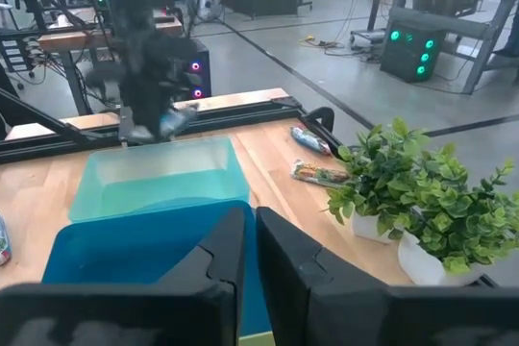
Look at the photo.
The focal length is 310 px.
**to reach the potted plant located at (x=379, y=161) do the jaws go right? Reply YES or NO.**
YES

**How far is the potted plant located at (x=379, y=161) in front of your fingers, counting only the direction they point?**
The axial distance from the jaws to the potted plant located at (x=379, y=161) is 0.276 meters.

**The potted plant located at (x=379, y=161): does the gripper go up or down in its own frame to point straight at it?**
For pointing at the potted plant located at (x=379, y=161), the required vertical shift in the gripper's own frame is down.

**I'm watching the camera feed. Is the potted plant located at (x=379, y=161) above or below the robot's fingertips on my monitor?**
The potted plant located at (x=379, y=161) appears above the robot's fingertips in the photo.

